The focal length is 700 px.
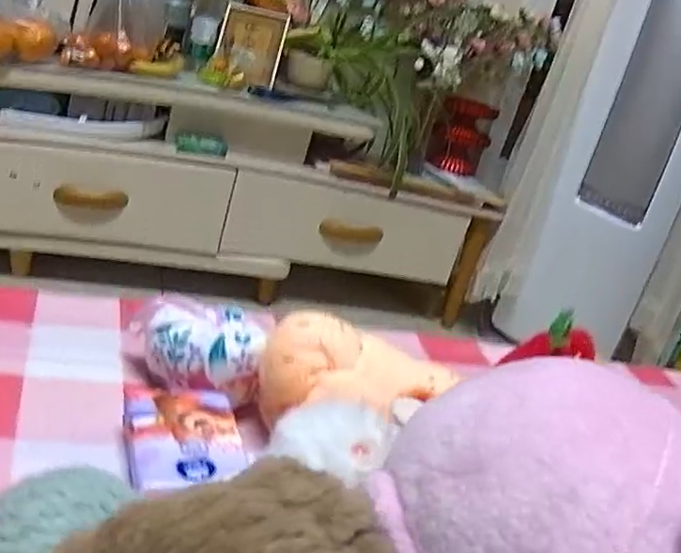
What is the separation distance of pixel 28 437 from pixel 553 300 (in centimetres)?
138.4

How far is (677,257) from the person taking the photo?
1474 millimetres

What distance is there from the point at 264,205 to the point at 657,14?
3.011 ft

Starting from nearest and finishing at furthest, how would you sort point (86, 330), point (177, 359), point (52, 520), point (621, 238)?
point (52, 520)
point (177, 359)
point (86, 330)
point (621, 238)

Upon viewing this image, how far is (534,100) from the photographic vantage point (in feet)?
5.157

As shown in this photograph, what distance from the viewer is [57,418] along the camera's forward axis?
12.18 inches

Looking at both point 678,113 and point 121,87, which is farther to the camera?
point 678,113

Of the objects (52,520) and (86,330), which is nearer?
(52,520)

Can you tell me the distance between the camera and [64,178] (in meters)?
1.203

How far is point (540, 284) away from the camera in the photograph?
152.5 centimetres

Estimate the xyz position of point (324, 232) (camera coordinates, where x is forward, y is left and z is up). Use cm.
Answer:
(141.2, 3.2, 8.9)

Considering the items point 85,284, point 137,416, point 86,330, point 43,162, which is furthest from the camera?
point 85,284

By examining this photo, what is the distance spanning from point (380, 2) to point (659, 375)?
3.721ft

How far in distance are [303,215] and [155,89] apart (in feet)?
1.265

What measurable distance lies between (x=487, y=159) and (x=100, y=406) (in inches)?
58.75

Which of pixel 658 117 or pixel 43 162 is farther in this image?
pixel 658 117

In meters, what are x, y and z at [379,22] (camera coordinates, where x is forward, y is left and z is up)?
(1.464, -0.081, 0.562)

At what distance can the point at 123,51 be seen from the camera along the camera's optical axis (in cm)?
117.9

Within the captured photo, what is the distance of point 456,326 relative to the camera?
1.619 metres

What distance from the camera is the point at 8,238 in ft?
3.980

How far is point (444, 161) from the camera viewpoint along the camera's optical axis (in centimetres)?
165.0

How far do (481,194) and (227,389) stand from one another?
4.136ft

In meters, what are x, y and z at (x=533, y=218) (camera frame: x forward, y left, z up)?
(1.498, -0.419, 0.136)
